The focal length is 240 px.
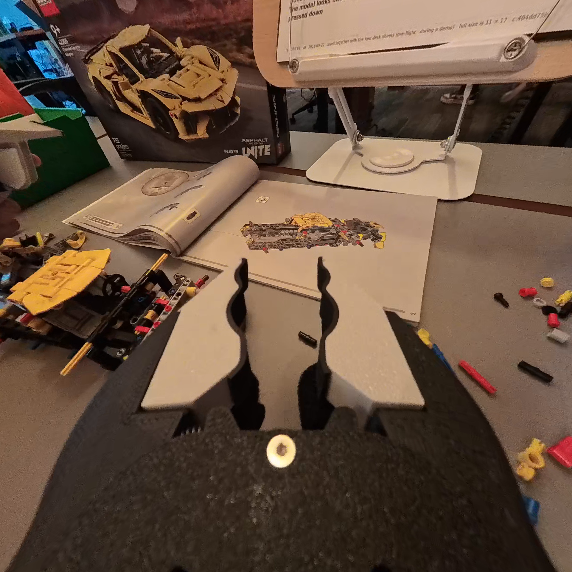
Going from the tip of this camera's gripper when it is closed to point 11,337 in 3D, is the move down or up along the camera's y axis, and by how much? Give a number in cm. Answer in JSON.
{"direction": "down", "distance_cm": 6.4}

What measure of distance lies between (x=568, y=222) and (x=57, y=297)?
45.8 centimetres

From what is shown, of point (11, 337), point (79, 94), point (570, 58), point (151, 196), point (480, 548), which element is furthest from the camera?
point (79, 94)

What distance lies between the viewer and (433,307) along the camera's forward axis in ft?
0.657

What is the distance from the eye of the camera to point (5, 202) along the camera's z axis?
0.274m

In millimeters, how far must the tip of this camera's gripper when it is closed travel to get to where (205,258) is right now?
154

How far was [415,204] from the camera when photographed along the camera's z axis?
0.953 feet

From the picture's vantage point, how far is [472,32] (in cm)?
19.2

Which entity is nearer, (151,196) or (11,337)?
(11,337)

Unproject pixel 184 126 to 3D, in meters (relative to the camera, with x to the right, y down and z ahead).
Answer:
(-0.181, -0.284, 0.426)

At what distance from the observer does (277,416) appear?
0.531 ft

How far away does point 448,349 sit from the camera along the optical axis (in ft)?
0.579

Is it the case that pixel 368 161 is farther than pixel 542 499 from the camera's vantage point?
Yes

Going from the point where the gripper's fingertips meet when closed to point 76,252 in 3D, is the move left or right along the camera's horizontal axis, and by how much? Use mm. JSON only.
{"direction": "left", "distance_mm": 180}

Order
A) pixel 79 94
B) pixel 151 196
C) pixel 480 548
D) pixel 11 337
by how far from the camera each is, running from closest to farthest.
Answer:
1. pixel 480 548
2. pixel 11 337
3. pixel 151 196
4. pixel 79 94

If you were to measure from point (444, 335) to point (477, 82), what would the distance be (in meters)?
0.221

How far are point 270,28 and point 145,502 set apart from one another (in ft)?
1.333

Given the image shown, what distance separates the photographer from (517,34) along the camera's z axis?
0.593 feet

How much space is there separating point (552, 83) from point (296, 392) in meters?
1.977

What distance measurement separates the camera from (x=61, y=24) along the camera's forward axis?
38.2 centimetres

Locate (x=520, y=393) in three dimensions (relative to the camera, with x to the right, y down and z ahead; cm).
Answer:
(14.9, 6.8, 15.2)

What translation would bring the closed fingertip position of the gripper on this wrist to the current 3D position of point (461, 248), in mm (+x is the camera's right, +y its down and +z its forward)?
(175, -22, 85)

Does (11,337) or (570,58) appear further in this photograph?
(11,337)

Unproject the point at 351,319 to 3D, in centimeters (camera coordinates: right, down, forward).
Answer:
(2.4, 1.2, 8.9)

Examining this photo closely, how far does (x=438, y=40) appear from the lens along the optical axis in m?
0.204

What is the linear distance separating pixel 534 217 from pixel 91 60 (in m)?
0.681

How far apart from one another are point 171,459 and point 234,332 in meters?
0.040
